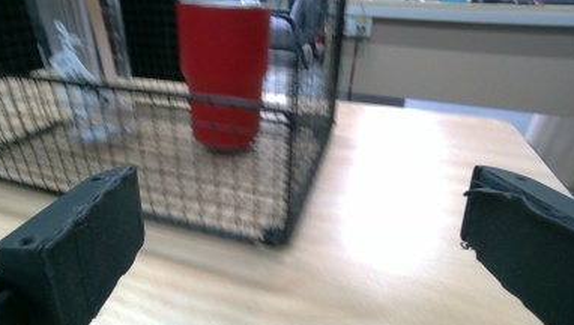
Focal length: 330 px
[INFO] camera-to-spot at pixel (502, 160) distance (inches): 13.2
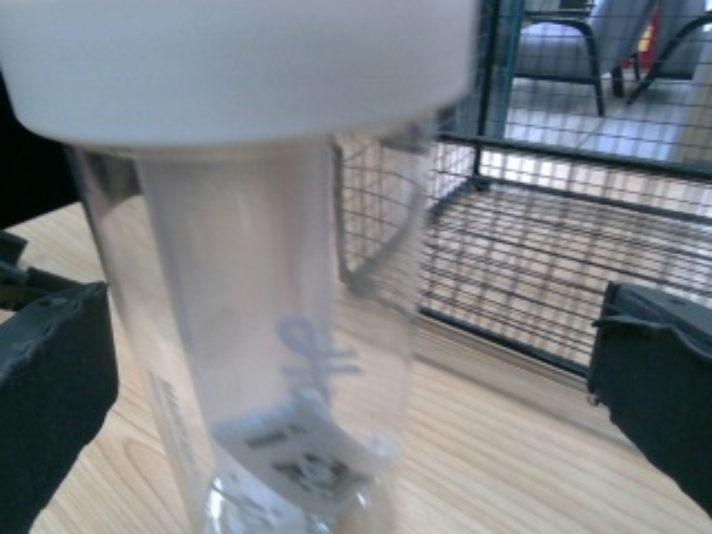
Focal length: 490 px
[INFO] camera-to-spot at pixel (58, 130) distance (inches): 2.6
